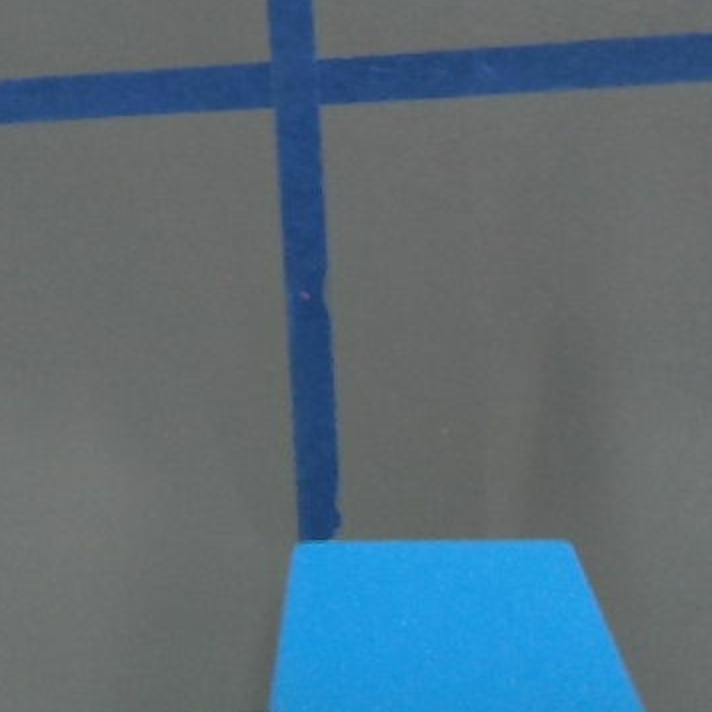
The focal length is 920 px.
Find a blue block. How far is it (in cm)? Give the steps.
Position in the image: (411, 641)
Opposite edges: (281, 641), (613, 641)
Size in the image = 613 - 281 = 332 px
Real size ≈ 4.7 cm
Distance = focal length × real size / size in the image = 920 × 4.7 / 332 = 13.0 cm
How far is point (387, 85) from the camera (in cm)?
20.1
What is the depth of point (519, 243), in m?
0.199
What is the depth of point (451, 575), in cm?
14.6
